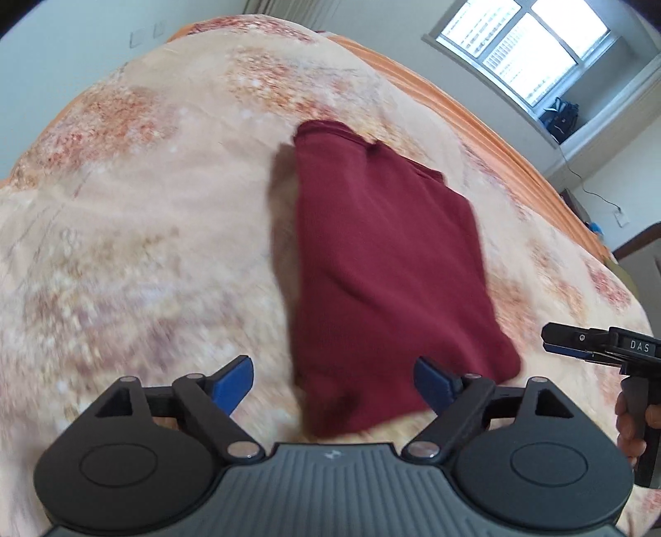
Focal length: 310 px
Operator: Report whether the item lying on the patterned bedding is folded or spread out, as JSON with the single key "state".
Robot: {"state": "folded"}
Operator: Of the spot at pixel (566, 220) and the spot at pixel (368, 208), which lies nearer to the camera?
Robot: The spot at pixel (368, 208)
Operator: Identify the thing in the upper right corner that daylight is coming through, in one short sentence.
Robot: It is a window with a light-coloured frame.
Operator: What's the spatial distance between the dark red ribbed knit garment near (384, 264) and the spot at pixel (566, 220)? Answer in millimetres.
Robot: 1480 mm
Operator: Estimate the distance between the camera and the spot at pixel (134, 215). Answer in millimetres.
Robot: 195 mm
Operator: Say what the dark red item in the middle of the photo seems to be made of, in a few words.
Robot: Soft fabric
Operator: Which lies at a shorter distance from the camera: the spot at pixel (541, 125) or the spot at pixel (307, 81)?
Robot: The spot at pixel (307, 81)
